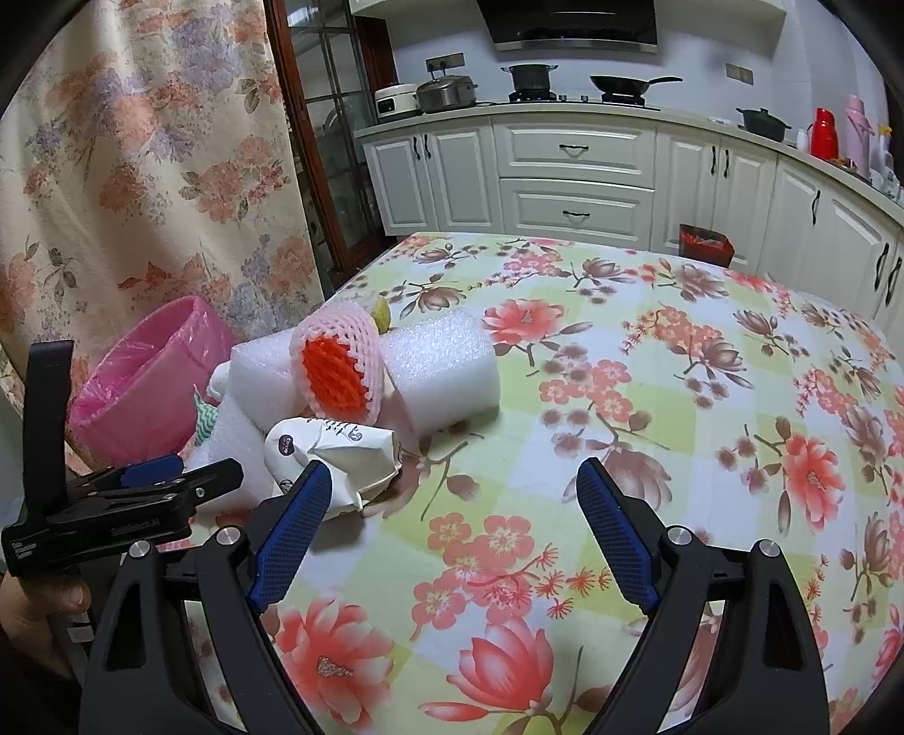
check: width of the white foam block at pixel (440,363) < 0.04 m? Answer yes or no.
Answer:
No.
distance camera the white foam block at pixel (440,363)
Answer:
21.6 cm.
